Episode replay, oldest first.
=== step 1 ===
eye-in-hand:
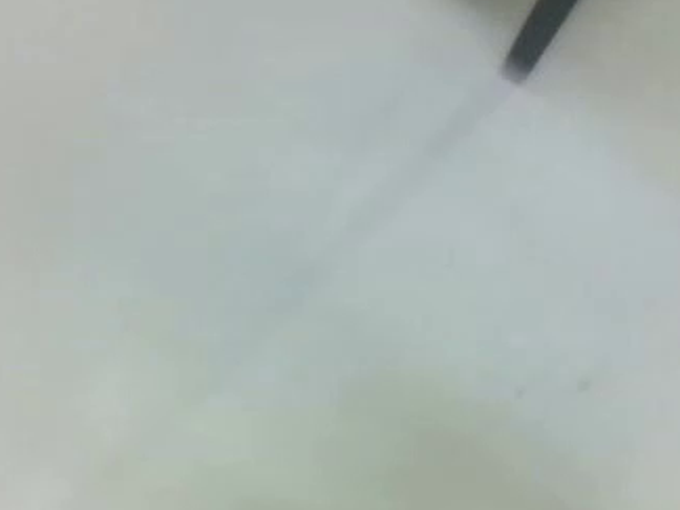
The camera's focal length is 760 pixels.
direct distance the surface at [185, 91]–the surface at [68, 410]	14.4 centimetres
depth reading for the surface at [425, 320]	29.9 centimetres
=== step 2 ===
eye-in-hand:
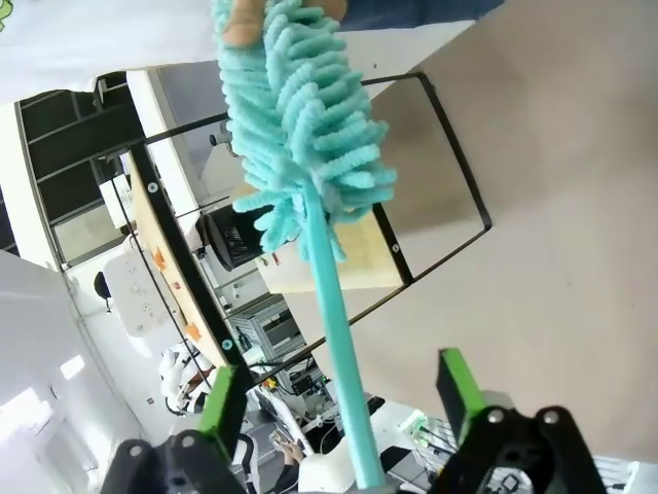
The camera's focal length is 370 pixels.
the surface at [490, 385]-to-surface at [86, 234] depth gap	487.0 centimetres
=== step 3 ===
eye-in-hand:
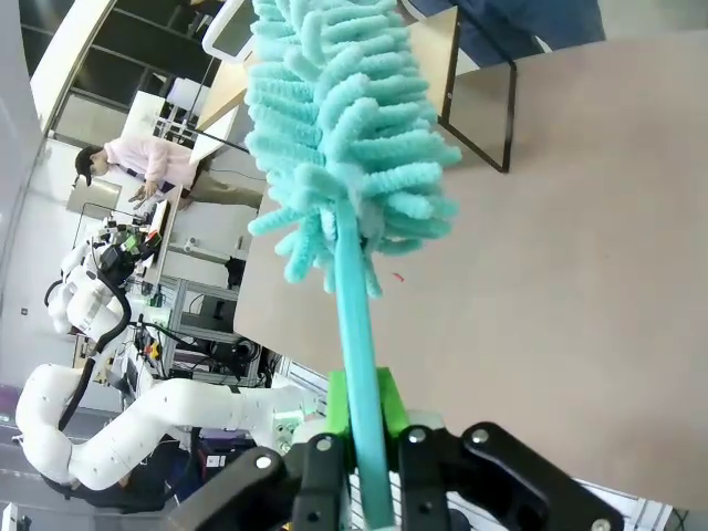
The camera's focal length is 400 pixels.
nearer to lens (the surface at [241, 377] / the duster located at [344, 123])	the duster located at [344, 123]
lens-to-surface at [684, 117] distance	34.4 centimetres
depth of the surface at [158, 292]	257.6 centimetres
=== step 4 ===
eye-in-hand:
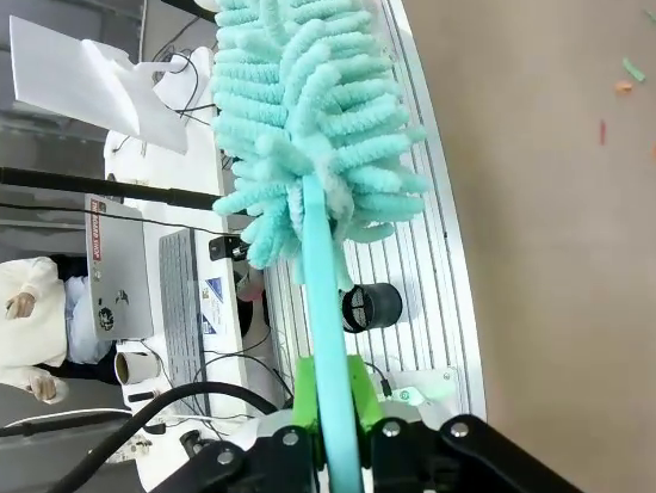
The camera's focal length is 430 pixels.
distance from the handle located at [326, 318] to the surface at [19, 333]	160.6 centimetres
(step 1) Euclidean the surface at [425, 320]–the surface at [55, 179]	16.6 centimetres
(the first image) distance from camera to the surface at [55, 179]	30.8 centimetres
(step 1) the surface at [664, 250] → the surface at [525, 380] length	8.0 centimetres
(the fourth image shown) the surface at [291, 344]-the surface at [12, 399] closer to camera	the surface at [291, 344]
